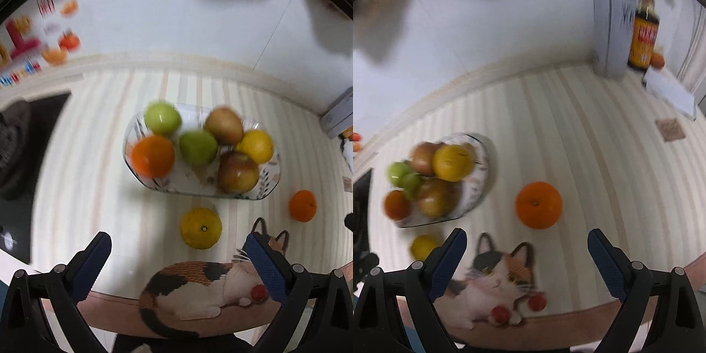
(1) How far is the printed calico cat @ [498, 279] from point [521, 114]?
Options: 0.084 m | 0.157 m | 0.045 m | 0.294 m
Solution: 0.294 m
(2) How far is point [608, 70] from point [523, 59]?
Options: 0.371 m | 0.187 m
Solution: 0.187 m
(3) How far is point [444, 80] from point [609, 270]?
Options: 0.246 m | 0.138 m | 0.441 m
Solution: 0.441 m
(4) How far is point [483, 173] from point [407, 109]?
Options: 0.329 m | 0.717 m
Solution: 0.329 m
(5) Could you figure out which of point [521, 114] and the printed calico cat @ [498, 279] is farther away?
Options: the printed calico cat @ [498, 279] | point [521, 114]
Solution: point [521, 114]
